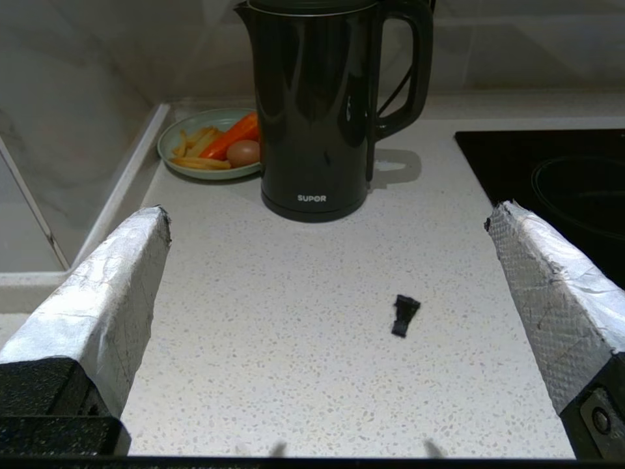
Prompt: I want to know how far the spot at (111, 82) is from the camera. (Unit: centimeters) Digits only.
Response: 50.9

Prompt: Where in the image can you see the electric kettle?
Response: (312, 111)

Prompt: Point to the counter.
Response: (278, 365)

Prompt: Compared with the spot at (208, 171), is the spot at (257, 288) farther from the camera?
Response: no

